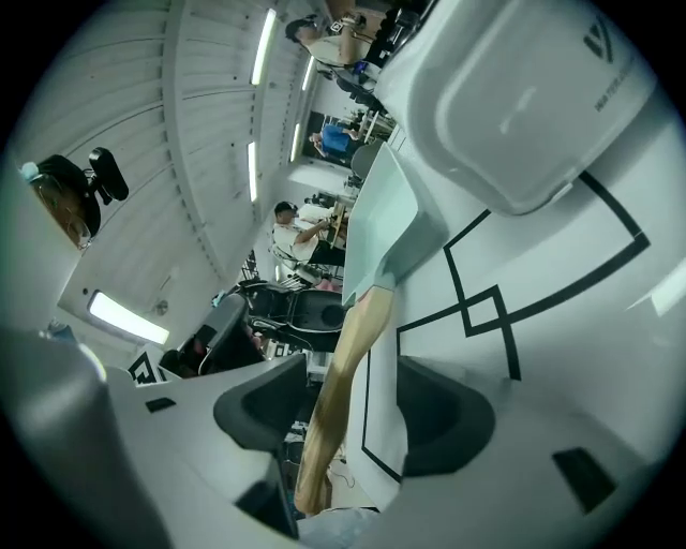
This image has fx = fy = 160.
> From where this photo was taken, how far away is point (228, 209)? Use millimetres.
I'd estimate 2881mm.
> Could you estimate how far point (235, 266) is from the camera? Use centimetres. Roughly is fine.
Roughly 363cm.
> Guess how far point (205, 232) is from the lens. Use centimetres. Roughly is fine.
Roughly 213cm from the viewpoint.
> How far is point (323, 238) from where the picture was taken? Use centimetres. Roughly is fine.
219cm, roughly.
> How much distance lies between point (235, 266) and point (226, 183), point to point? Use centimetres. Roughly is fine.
Approximately 199cm.
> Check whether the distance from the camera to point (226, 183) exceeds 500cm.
no
